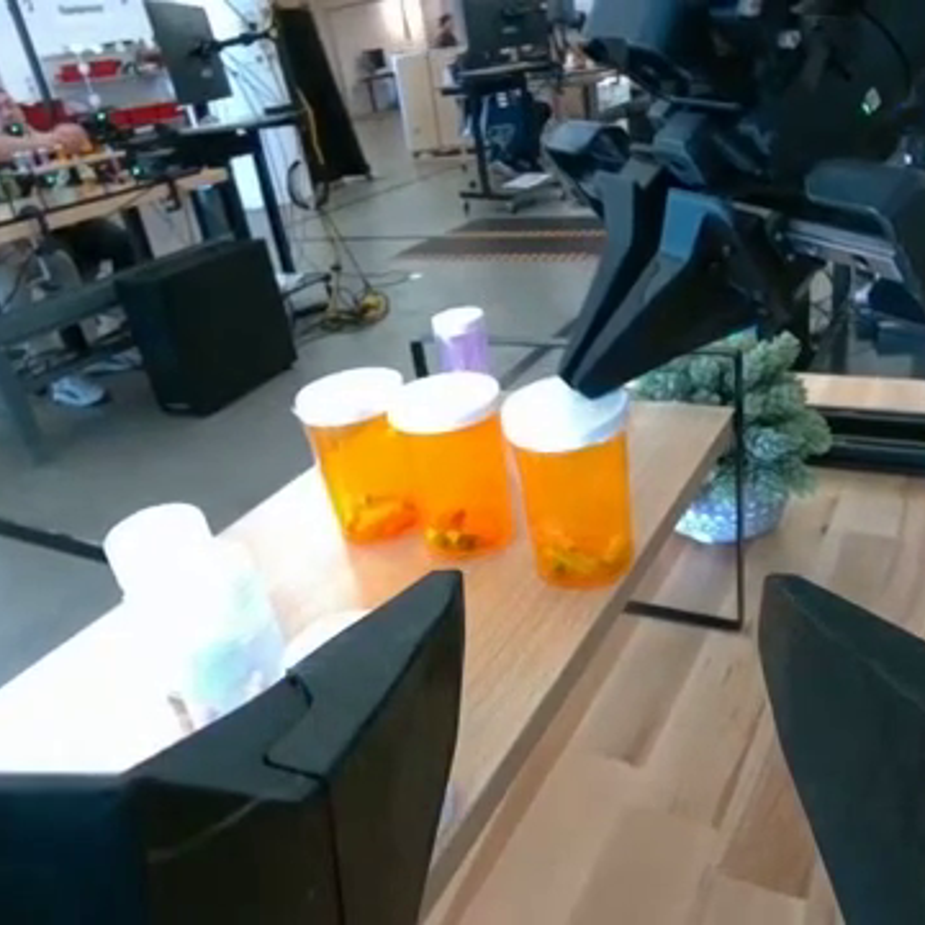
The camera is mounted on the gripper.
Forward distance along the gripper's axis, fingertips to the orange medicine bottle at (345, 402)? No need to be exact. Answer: around 9 inches
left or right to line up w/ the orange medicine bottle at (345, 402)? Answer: left
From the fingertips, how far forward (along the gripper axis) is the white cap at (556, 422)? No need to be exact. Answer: around 7 inches
